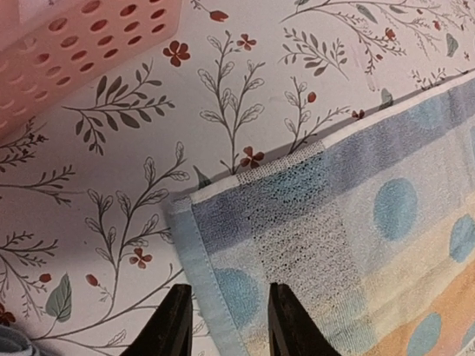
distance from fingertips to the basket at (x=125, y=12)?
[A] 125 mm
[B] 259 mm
A
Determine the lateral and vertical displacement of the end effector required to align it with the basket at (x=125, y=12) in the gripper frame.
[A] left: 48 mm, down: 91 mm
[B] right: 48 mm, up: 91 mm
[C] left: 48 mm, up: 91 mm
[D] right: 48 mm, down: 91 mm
C
